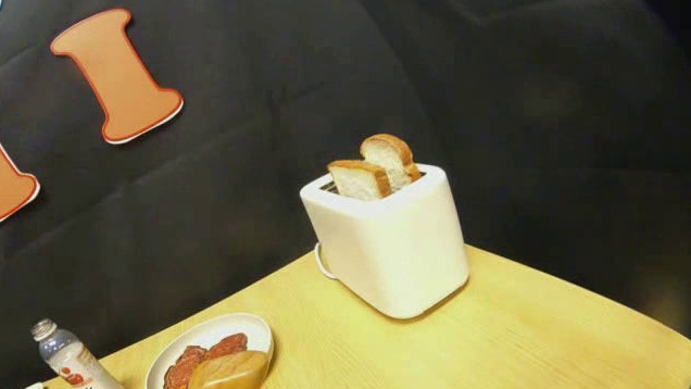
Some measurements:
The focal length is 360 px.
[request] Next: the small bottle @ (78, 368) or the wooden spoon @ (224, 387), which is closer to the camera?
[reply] the wooden spoon
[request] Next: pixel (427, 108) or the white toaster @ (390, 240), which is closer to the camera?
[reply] the white toaster @ (390, 240)
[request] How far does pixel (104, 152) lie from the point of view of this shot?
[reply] approximately 51.4 centimetres
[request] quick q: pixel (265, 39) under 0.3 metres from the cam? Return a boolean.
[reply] false
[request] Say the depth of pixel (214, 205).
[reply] approximately 62.4 centimetres
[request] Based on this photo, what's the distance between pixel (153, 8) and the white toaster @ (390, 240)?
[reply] approximately 64.5 centimetres
